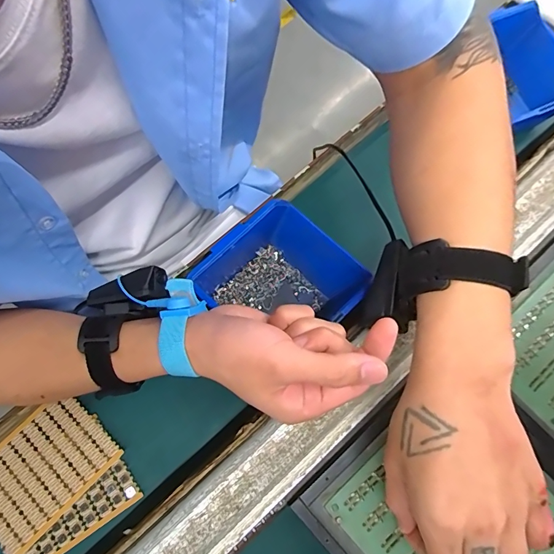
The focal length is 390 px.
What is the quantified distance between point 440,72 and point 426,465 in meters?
0.255

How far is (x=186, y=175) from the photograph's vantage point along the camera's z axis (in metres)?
0.305

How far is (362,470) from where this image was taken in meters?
0.311

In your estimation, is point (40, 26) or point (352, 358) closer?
point (40, 26)

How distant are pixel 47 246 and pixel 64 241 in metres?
0.015

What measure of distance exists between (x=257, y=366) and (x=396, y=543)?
19.3cm

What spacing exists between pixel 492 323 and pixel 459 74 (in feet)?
0.535

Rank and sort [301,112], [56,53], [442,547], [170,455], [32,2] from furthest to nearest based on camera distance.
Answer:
1. [301,112]
2. [170,455]
3. [442,547]
4. [56,53]
5. [32,2]

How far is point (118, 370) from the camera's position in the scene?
0.857 feet

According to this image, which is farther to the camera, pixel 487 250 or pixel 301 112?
pixel 301 112

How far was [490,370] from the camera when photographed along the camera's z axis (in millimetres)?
258

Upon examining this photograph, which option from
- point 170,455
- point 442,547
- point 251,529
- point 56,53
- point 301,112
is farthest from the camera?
point 301,112

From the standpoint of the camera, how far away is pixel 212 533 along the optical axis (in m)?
0.264

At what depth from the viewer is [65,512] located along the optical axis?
29.4 centimetres

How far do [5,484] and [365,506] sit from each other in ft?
1.005

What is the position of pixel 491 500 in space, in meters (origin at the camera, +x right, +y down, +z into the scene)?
(0.119, 0.130, 0.235)

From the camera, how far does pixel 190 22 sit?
0.680ft

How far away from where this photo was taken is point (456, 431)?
251mm

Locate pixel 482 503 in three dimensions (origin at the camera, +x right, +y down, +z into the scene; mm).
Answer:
(114, 132, 234)

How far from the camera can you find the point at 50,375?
0.266m

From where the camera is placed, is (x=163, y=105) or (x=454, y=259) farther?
(x=454, y=259)

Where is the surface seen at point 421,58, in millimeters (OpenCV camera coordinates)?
(89, -139, 299)

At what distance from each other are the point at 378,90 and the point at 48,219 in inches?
51.58
